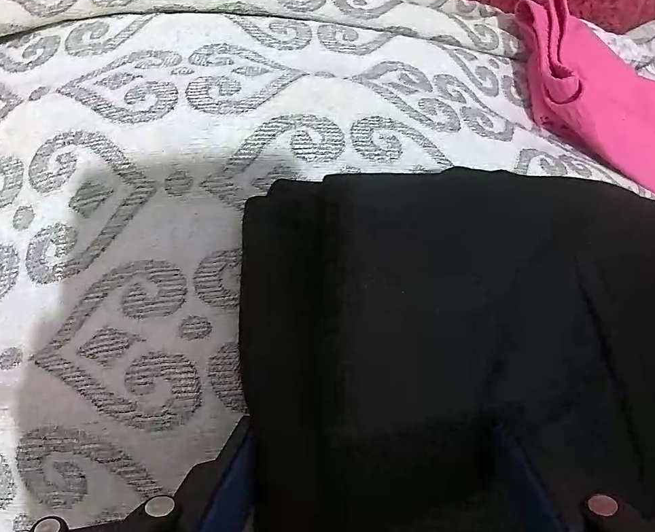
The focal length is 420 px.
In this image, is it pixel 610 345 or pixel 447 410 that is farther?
pixel 610 345

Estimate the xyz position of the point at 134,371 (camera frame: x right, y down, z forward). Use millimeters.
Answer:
(-60, 31, 117)

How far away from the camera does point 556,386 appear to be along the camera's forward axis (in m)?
0.122

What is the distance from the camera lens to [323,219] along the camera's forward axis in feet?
0.466

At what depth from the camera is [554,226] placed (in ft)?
0.515

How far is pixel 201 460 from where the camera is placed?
0.108 metres

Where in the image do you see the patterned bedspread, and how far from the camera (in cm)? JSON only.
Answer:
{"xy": [39, 244], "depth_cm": 13.1}

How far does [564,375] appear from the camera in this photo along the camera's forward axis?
0.411 ft

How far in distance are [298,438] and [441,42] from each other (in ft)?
0.854

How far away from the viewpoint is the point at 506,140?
0.216 m

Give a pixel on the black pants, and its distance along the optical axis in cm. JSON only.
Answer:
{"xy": [487, 353], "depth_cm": 12.2}

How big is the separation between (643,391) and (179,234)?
186mm

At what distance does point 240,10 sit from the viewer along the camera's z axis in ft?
0.644

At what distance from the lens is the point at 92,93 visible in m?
0.158

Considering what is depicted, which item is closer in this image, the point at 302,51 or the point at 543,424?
the point at 543,424

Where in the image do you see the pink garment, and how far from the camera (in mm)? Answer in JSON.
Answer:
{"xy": [630, 123], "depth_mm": 264}

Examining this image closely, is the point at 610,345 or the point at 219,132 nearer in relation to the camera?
the point at 610,345

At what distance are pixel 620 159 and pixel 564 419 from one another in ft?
0.758

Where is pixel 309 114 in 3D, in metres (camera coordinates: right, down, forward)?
(-0.009, -0.067, 0.176)

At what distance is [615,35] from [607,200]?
1.050ft
